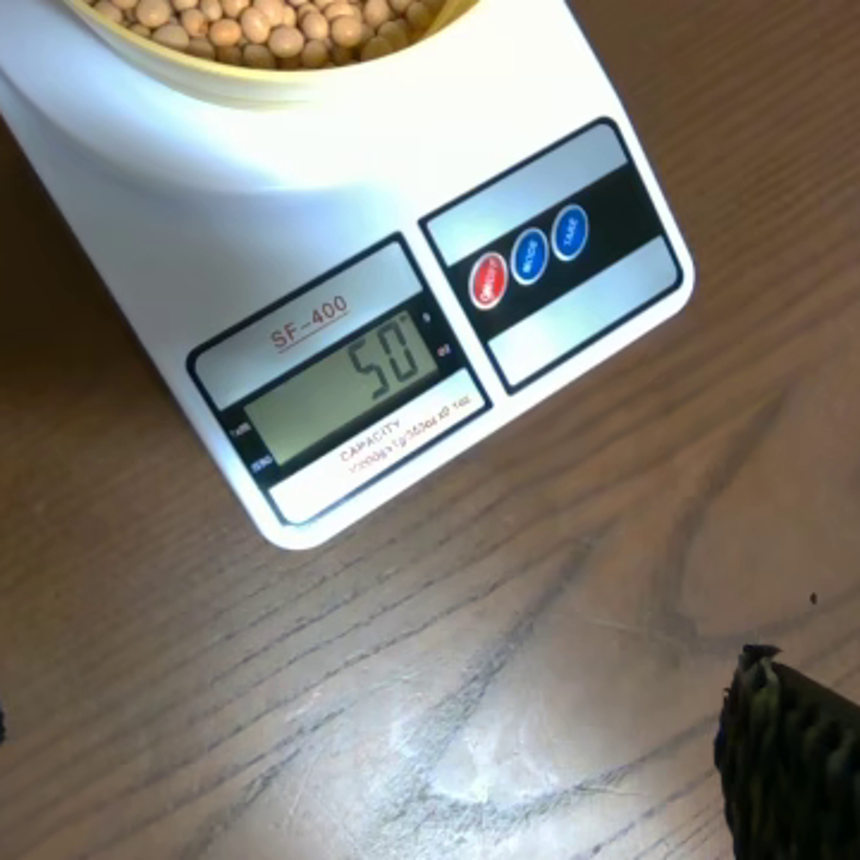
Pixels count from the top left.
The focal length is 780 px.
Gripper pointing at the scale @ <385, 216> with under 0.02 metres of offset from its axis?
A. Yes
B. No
B.
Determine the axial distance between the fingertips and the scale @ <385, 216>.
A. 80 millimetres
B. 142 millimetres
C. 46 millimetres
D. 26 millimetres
B.
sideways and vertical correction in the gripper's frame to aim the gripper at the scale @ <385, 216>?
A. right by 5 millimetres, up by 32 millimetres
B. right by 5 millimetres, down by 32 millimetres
A.
